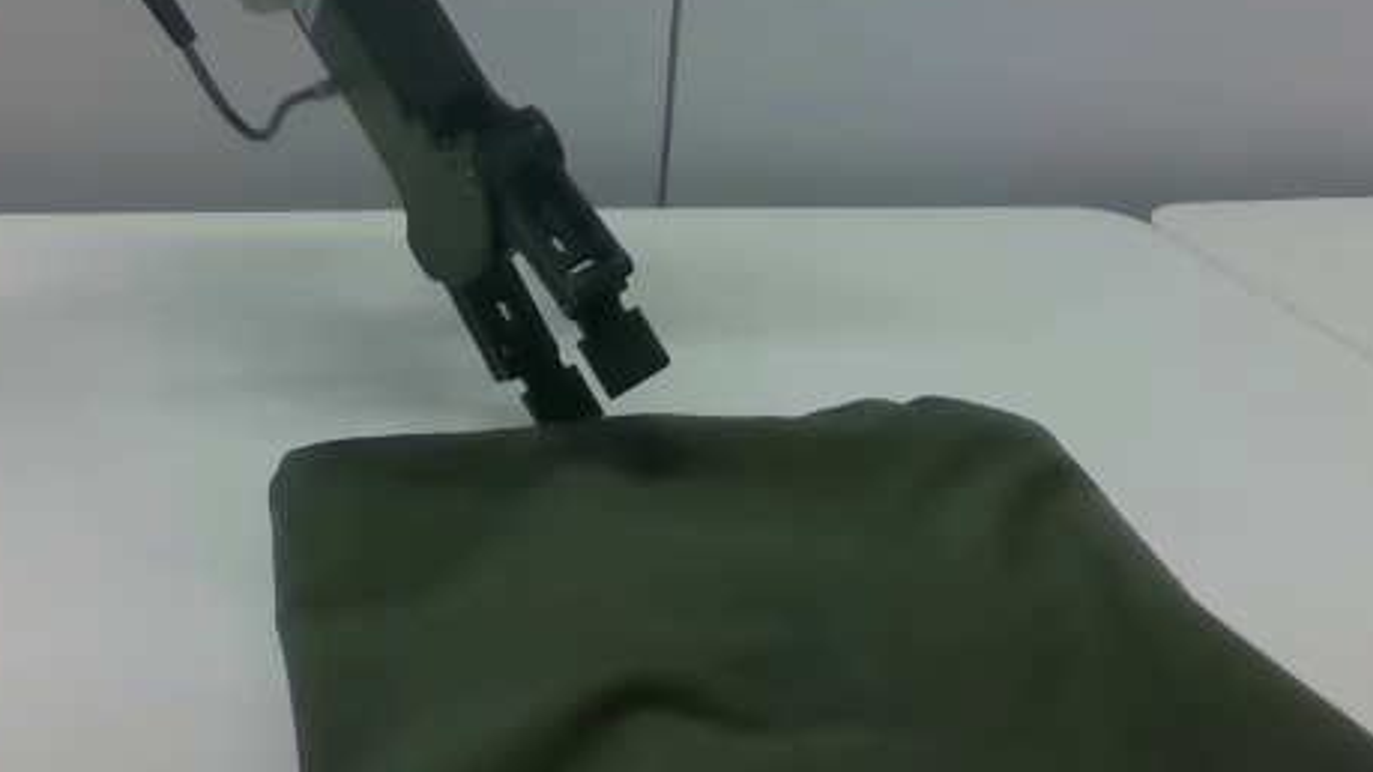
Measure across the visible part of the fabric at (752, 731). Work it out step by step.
Physical size ≈ 23.7 cm
Endpoints: (300, 731), (1359, 731)
Size in the image = 1359 - 300 = 1059 px
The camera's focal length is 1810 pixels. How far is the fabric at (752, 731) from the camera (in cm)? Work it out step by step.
Depth = focal length * physical size / size in the image = 1810 * 23.7 / 1059 = 40.5 cm
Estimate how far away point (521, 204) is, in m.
0.507
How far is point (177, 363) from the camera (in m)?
0.602
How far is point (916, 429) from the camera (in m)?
0.554
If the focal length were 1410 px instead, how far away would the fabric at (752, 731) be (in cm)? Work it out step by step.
Depth = focal length * physical size / size in the image = 1410 * 23.7 / 1059 = 31.6 cm
